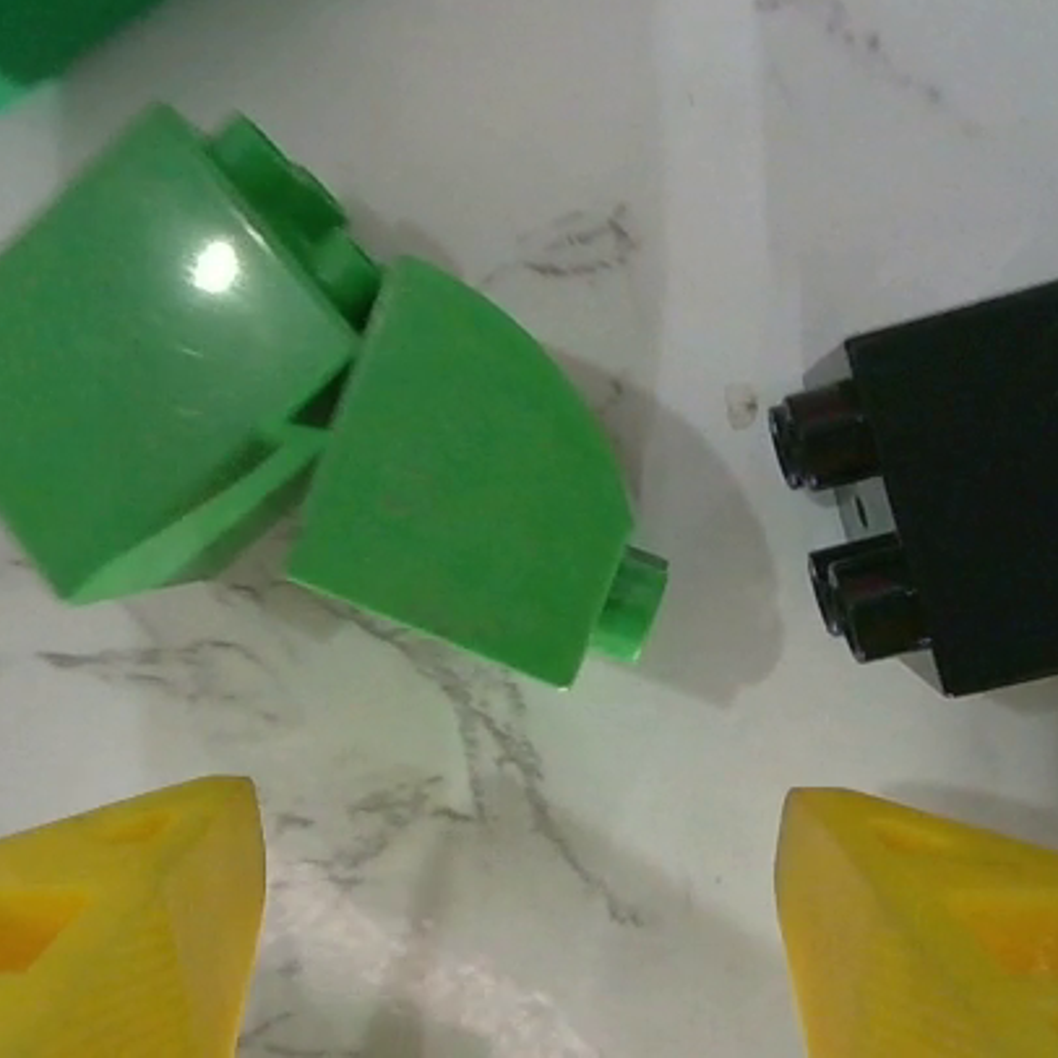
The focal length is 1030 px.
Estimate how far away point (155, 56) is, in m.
0.131
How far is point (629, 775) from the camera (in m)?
0.118
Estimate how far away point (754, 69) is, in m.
0.120
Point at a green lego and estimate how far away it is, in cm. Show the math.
Location: (131, 379)
Edge pixels: (2, 514), (331, 199)
Size in the image = sqrt((331 - 2)^2 + (514 - 199)^2) = 455 px
True size ≈ 4.5 cm
Depth = focal length * true size / size in the image = 1030 * 4.5 / 455 = 10.2 cm
